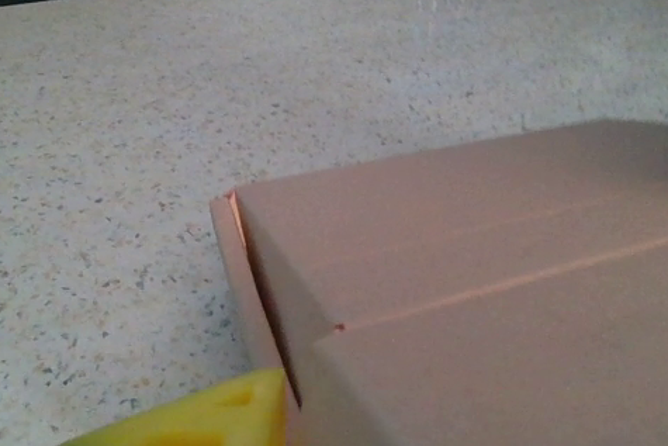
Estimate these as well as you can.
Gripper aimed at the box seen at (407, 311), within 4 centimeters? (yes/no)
Yes

